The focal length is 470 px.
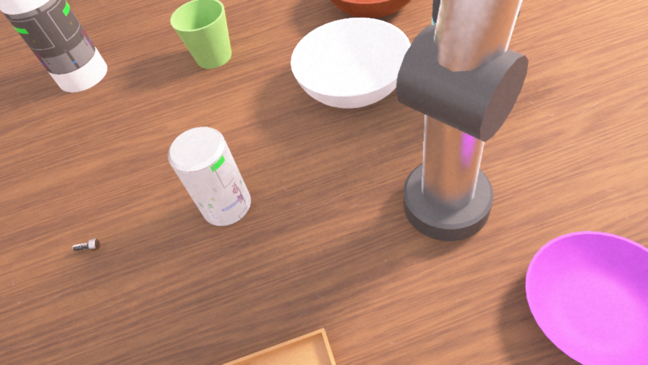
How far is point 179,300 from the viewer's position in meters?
0.56

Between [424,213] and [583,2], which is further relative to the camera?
[583,2]

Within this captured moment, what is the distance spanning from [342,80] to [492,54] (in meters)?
0.39

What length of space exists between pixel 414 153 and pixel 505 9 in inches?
11.85

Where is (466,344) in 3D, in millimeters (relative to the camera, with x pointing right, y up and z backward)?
(145, -164, -482)

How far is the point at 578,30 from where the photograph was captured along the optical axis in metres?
0.74

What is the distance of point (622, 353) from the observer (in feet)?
1.48

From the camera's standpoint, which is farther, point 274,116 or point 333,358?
point 274,116

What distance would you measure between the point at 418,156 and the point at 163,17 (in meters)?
0.60

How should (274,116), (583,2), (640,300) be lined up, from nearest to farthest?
(640,300) < (274,116) < (583,2)

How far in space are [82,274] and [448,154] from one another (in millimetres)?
469

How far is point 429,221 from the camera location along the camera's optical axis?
0.53 m

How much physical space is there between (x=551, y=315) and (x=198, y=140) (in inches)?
16.47

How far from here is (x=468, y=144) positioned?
44.8cm

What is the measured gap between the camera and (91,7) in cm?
99.1

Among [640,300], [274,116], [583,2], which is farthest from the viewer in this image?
[583,2]

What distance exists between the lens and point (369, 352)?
491 mm

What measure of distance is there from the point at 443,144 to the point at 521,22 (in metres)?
0.44

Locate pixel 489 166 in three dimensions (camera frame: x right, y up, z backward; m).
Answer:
(0.213, 0.021, -0.609)

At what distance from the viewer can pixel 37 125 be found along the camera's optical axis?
78.5 centimetres

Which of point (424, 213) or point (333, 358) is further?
point (424, 213)

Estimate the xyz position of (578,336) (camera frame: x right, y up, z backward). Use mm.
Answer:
(251, -152, -468)

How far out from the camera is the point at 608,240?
1.635 feet
